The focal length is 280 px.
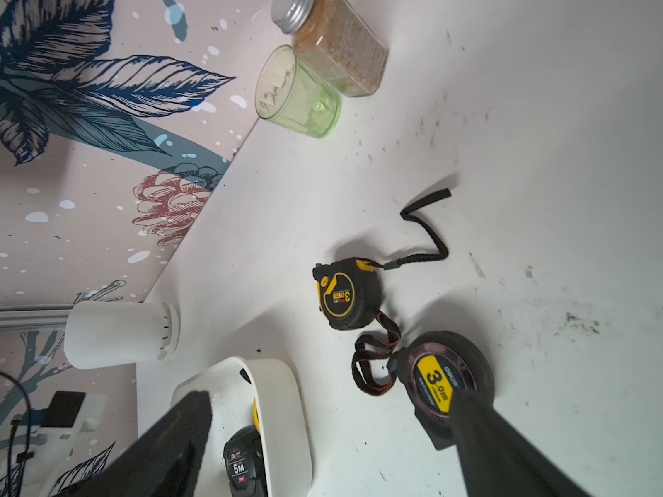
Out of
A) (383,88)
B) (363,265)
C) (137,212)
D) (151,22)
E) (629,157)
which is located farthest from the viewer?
(137,212)

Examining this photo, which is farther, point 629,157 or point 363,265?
point 363,265

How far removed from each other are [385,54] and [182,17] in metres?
0.299

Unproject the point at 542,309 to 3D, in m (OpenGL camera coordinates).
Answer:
(0.141, -0.038, -0.188)

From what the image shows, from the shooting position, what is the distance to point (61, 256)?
24.89 inches

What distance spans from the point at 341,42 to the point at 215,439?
0.527 metres

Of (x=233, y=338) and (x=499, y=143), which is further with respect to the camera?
(x=233, y=338)

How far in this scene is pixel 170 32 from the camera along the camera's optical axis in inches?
15.33

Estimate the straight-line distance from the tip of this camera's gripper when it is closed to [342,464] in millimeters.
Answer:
239

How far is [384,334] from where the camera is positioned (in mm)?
266

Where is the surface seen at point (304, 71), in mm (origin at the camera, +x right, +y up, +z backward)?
(-27, 166, -280)

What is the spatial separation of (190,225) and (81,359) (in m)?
0.317

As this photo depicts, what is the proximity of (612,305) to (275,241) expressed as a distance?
339 millimetres

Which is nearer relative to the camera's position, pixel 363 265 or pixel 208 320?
pixel 363 265

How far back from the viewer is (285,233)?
384 millimetres

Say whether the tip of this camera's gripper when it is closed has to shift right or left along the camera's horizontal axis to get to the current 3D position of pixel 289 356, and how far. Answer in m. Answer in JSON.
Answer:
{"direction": "left", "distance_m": 0.053}

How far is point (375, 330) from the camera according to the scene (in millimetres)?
272

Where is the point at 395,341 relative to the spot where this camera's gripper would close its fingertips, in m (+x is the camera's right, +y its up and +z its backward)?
(0.057, -0.027, -0.151)

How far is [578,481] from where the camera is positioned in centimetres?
16.8

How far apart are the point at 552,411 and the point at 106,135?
65.7 centimetres

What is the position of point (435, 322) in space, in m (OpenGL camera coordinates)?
(0.087, -0.058, -0.235)

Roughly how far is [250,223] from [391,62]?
0.286 metres

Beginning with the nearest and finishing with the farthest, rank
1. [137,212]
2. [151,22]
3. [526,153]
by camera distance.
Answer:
[526,153]
[151,22]
[137,212]

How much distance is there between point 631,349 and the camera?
160 millimetres

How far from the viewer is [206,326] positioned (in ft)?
1.686

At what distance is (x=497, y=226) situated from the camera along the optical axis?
0.211 metres

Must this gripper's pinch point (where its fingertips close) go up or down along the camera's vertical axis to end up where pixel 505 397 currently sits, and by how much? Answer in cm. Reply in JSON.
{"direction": "down", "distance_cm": 4.8}
